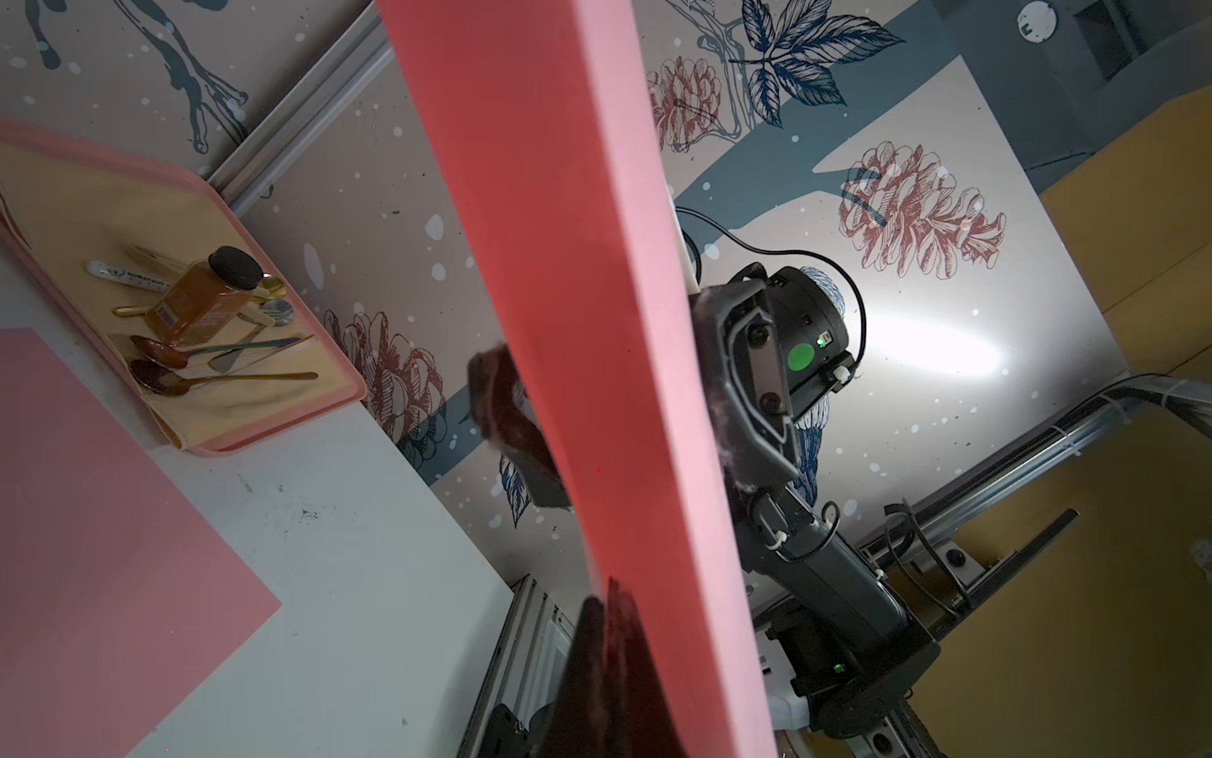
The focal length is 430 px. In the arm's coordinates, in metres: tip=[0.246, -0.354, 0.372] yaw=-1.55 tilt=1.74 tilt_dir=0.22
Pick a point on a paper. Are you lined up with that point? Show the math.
Paper: pixel (132, 601)
Spot straight below the gripper: below the image
Offset right in the image ≈ -0.102 m
Offset up in the image ≈ 0.185 m
Image right, in the arm's axes = (cos(yaw), sin(yaw)) = (cos(-1.55), sin(-1.55)) = (0.021, -1.000)
Image up, in the arm's axes = (-sin(yaw), cos(yaw)) = (1.000, 0.021)
Move = offset right × image right + offset up × image up = -0.102 × (0.021, -1.000) + 0.185 × (1.000, 0.021) = (0.183, 0.106) m
Goal = tip + move = (0.246, -0.354) + (0.183, 0.106) = (0.429, -0.248) m
Length of the move = √(0.183² + 0.106²) = 0.211 m
Lined up (within 0.02 m)? 0.211 ≥ 0.02, so no
